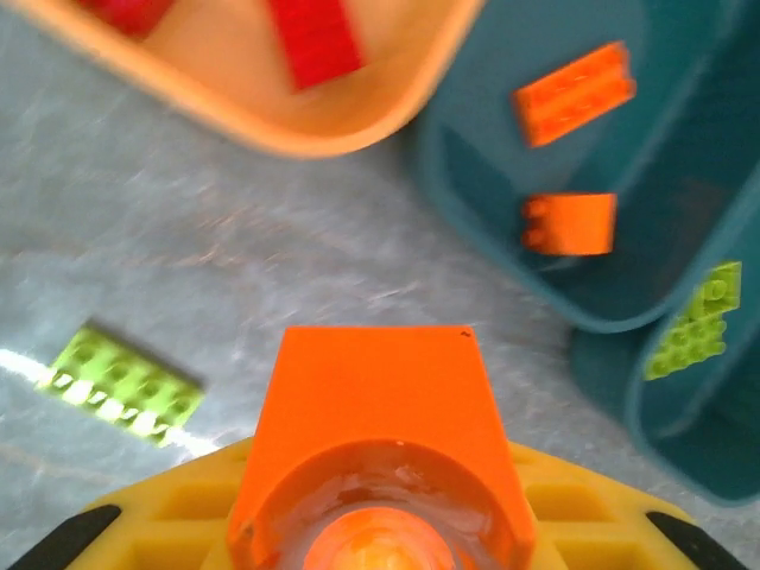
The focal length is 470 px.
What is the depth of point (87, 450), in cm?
22.7
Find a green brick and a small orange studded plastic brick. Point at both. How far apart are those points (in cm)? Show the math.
Green brick: pixel (101, 374), depth ≈ 21.1 cm
Small orange studded plastic brick: pixel (591, 86), depth ≈ 24.8 cm
Gap across the image ≈ 28.3 cm
Depth gap = 24.8 - 21.1 = 3.7 cm
Total distance = √(gap across the image² + depth gap²) = √(28.3² + 3.7²) = 28.5 cm
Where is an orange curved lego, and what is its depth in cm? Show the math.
Pixel: (362, 400)
Opposite edges: (251, 448), (508, 448)
Size in pixels = 508 - 251 = 257 px
True size ≈ 3.3 cm
Distance = focal length × true size / size in pixels = 470 × 3.3 / 257 = 6.0 cm
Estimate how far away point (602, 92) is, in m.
0.251
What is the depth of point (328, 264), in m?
0.242
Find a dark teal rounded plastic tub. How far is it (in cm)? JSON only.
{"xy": [677, 153], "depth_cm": 26.6}
